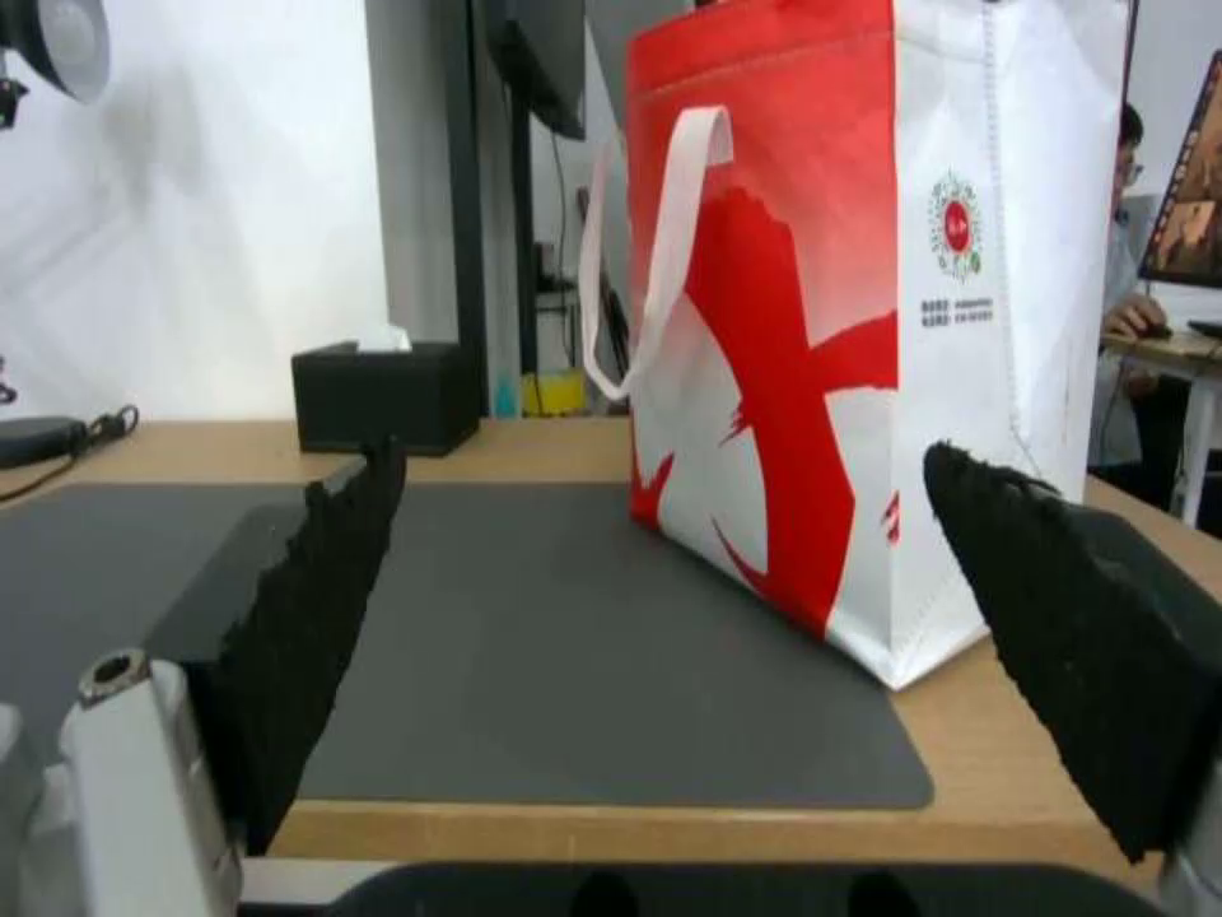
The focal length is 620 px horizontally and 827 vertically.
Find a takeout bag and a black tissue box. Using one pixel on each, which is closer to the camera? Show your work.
Takeout bag: at (872, 180), depth ≈ 32.1 cm
Black tissue box: at (358, 396), depth ≈ 75.5 cm
Compare the depths: 32.1 < 75.5
Closer: takeout bag
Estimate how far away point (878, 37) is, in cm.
31.2
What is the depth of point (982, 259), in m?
0.347
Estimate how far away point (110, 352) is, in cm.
95.6
